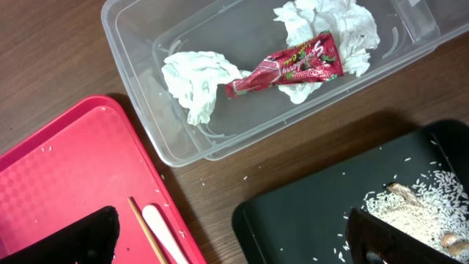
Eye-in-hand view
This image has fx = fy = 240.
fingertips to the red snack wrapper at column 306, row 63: 225 millimetres
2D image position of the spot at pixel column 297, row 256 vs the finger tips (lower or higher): lower
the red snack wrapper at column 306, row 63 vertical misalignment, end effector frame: 29 millimetres up
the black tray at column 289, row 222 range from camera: 299 millimetres
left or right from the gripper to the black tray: right
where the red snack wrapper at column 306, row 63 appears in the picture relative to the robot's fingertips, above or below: above
